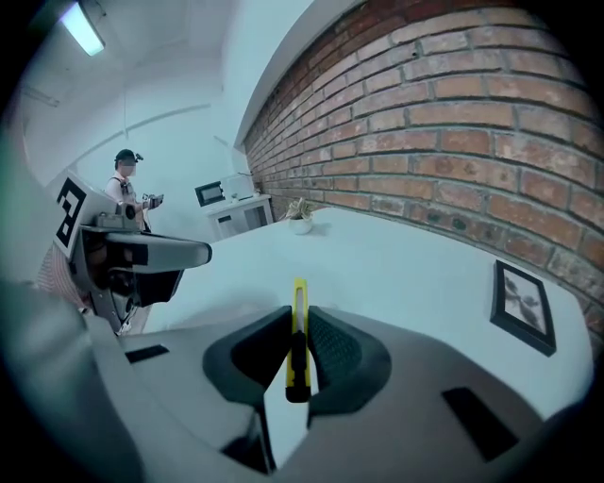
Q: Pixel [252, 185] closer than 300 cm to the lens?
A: yes
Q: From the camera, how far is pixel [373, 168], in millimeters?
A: 368 mm
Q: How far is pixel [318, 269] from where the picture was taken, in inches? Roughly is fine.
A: 9 in
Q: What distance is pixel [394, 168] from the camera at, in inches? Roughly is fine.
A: 12 in
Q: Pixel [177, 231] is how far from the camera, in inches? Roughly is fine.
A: 62 in
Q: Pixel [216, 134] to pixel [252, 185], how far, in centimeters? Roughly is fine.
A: 110 cm
